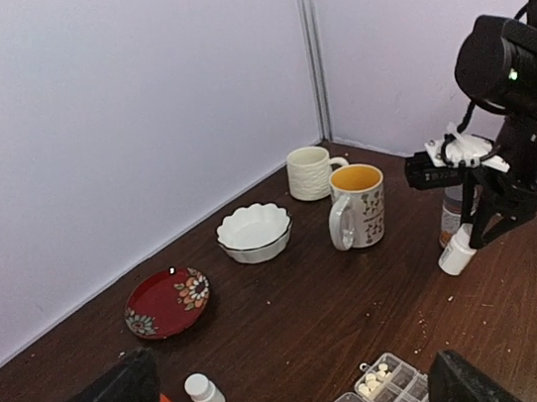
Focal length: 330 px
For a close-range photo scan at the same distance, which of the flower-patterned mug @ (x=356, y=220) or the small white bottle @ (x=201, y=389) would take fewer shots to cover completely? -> The small white bottle
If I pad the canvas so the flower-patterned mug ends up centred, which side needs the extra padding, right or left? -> Right
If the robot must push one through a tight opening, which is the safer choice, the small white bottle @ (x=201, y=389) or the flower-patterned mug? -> The small white bottle
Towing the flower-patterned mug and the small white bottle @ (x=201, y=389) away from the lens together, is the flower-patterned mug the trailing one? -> No
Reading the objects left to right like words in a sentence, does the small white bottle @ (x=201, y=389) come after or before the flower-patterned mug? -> Before
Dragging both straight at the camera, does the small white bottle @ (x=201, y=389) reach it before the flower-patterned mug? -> Yes
